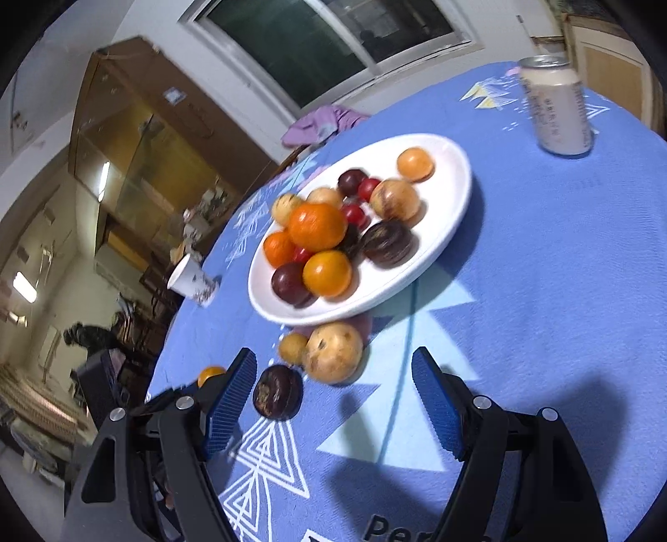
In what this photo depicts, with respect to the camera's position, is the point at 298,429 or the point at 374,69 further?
the point at 374,69

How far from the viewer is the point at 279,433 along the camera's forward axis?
0.589 feet

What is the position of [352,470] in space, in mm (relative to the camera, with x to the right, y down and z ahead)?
(10, 115, 129)

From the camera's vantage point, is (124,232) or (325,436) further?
(124,232)

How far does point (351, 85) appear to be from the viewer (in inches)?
43.50

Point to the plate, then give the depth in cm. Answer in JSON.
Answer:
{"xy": [450, 166], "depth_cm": 19.8}

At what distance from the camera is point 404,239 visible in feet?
0.596

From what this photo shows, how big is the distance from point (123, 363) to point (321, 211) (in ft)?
11.987

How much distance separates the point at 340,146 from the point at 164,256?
6.526 feet

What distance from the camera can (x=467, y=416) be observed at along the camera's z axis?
0.228ft

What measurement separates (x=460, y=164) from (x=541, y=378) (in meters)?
0.169

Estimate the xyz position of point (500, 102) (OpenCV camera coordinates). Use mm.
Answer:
(235, -260, 240)

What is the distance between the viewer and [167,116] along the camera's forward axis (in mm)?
853

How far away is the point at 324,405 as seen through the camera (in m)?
0.173

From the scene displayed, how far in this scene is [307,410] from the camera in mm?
178

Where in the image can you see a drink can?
(556, 108)

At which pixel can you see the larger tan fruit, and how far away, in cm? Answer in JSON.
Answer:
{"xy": [333, 333], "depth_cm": 16.9}

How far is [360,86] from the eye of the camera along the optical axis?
1096 mm

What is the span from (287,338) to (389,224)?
0.398 feet

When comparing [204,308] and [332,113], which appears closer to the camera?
[204,308]

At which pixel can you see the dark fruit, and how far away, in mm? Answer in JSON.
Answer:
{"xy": [278, 391], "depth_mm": 181}
